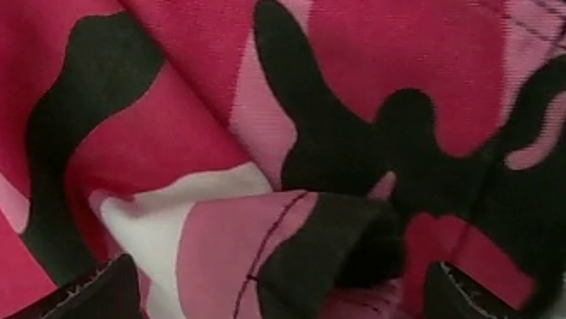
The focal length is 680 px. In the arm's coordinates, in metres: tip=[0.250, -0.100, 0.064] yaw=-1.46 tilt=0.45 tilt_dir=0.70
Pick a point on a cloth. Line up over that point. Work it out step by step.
Cloth: at (79, 21)
Spot straight below the gripper: (300, 234)
Gap right in the image: about -0.068 m
Gap up in the image: about 0.041 m
Image right, in the arm's axes = (cos(yaw), sin(yaw)) = (cos(-1.46), sin(-1.46)) = (0.111, -0.994)
Image up, in the arm's axes = (-sin(yaw), cos(yaw)) = (0.994, 0.111)
Move = gap right * image right + gap up * image up = -0.068 * (0.111, -0.994) + 0.041 * (0.994, 0.111) = (0.033, 0.072) m
Target = tip + move = (0.250, -0.100) + (0.033, 0.072) = (0.283, -0.028) m
Distance to move = sqrt(0.033^2 + 0.072^2) = 0.079 m
Lined up before moving (within 0.02 m)? 0.079 >= 0.02, so no
